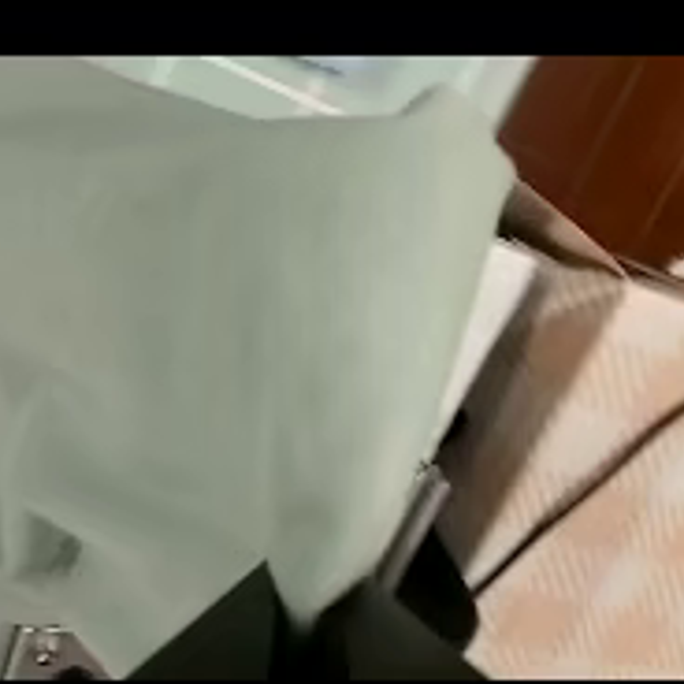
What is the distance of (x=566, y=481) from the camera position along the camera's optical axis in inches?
17.15

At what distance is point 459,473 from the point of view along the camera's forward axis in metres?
0.424

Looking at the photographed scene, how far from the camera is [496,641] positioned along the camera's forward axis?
0.454 meters

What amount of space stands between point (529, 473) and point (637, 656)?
0.153 meters

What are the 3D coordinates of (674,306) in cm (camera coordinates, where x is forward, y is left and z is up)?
(41.9, -15.8, 1.6)

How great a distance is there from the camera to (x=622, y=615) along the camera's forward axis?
478 millimetres

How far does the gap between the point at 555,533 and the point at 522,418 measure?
72mm

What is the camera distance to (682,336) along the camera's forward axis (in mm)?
426

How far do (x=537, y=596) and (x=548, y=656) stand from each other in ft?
0.138

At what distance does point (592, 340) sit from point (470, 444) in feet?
0.249

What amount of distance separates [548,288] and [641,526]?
15.0 cm

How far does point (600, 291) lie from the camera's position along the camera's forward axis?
1.341 feet

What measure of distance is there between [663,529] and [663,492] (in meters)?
0.024

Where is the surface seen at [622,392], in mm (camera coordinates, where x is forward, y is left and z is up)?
(426, -138, -25)

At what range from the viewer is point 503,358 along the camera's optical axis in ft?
1.342

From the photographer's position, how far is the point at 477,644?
0.449 metres

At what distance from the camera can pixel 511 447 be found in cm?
42.2

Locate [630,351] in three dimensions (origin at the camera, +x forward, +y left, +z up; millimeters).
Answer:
(420, -138, -5)
